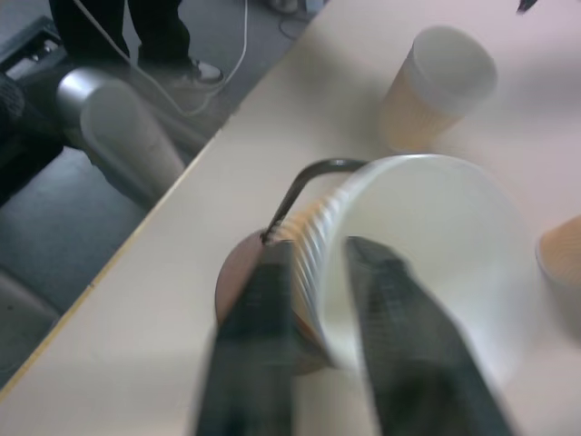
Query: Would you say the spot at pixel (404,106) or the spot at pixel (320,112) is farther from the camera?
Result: The spot at pixel (320,112).
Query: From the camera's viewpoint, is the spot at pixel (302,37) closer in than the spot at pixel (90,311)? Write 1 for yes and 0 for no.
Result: 0
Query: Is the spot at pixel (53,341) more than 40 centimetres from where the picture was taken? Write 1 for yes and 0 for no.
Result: 0
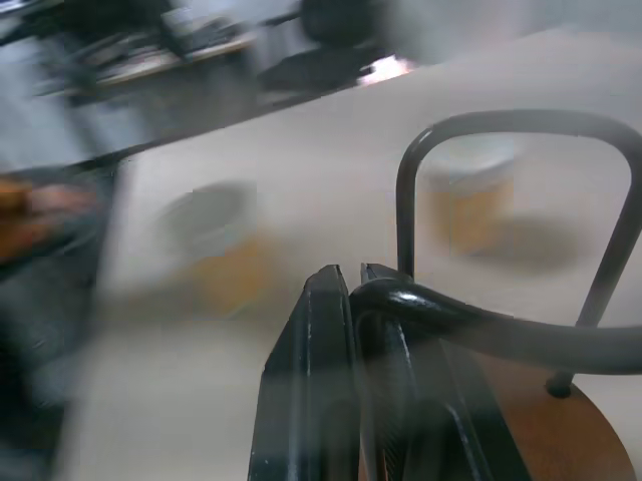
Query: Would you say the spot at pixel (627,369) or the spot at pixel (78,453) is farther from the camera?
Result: The spot at pixel (78,453).
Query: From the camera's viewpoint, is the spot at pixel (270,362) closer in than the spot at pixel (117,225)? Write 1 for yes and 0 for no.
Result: 1
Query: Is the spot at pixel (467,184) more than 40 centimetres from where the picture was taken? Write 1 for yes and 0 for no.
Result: 0
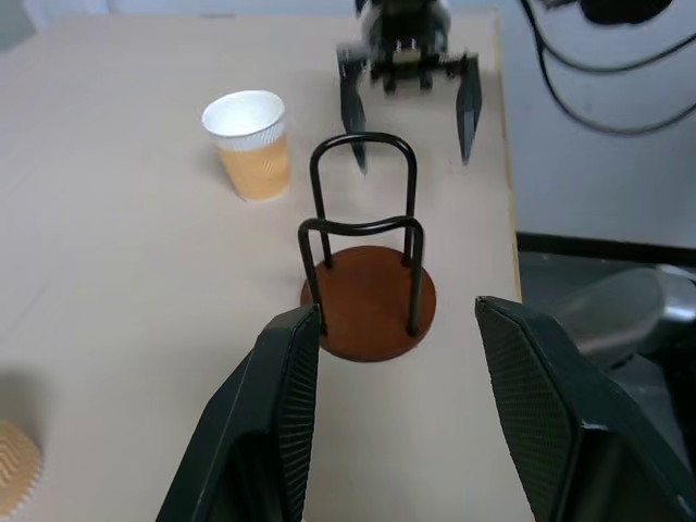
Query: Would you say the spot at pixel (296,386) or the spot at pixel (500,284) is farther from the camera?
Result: The spot at pixel (500,284).
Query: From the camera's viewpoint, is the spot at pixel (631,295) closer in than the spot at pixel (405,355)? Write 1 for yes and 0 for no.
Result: 0
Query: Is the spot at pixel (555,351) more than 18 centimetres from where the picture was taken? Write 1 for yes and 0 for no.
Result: 0
